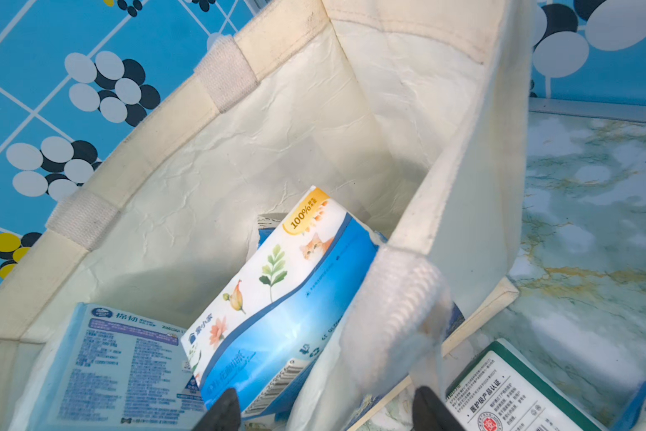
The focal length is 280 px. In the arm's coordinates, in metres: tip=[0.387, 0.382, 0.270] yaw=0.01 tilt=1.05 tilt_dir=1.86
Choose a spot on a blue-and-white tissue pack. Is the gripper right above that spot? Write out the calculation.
Blue-and-white tissue pack: pixel (254, 342)
Where the gripper would land: (425, 414)
Offset right in the image ≈ -0.060 m
Offset up in the image ≈ 0.031 m
Image right, in the arm's axes = (cos(yaw), sin(yaw)) = (cos(0.01), sin(0.01)) = (1.000, 0.010)
Image up, in the arm's axes = (-sin(yaw), cos(yaw)) = (-0.010, 1.000)
Move = offset right * image right + offset up * image up = -0.060 * (1.000, 0.010) + 0.031 * (-0.010, 1.000) = (-0.060, 0.030) m
New position = tip + move = (0.387, 0.382) + (-0.060, 0.030) = (0.327, 0.412) m
Distance to move = sqrt((-0.060)^2 + 0.030^2) = 0.067 m
Lined up (within 0.02 m)? 0.067 >= 0.02, so no
